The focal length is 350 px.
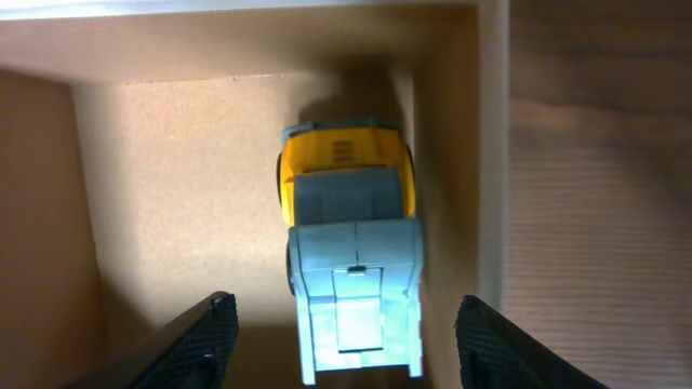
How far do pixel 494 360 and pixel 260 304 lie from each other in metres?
0.151

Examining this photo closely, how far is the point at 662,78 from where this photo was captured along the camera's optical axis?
0.610ft

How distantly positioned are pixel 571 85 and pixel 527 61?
0.028 meters

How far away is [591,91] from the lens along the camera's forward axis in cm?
18.7

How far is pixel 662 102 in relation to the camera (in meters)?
0.188

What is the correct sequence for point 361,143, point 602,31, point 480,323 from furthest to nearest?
point 602,31 > point 361,143 > point 480,323

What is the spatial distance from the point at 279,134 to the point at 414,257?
4.09 inches

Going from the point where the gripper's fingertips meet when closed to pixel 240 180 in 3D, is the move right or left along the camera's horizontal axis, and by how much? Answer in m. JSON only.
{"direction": "left", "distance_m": 0.056}

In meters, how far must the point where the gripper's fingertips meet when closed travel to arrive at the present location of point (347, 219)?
0.040

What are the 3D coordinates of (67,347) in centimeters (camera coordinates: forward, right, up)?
(17.4, -13.8, -7.8)

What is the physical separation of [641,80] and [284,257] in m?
0.215

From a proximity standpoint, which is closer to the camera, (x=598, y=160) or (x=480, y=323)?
(x=480, y=323)

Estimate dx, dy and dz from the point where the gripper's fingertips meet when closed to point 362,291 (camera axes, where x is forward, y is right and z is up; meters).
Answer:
(0.030, 0.007, 0.000)

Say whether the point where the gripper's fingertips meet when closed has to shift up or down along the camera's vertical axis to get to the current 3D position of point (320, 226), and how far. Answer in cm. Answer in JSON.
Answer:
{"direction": "up", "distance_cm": 2.3}

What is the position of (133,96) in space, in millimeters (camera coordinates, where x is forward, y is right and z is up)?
(185, -111, 51)

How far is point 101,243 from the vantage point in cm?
19.7

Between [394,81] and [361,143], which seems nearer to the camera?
[361,143]

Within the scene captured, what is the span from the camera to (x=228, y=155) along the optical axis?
0.622 ft

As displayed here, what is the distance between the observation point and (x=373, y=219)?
0.125 m

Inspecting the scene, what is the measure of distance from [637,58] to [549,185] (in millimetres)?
79

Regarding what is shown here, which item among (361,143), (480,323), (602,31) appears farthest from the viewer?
(602,31)

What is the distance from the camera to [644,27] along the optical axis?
18.2cm

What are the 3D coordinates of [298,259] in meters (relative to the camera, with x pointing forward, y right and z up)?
(0.123, -0.015, -0.023)

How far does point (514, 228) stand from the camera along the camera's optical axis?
19.7 cm

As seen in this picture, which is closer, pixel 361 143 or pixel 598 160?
pixel 361 143

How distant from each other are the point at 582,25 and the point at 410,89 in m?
0.096

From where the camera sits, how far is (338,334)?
13.1 centimetres
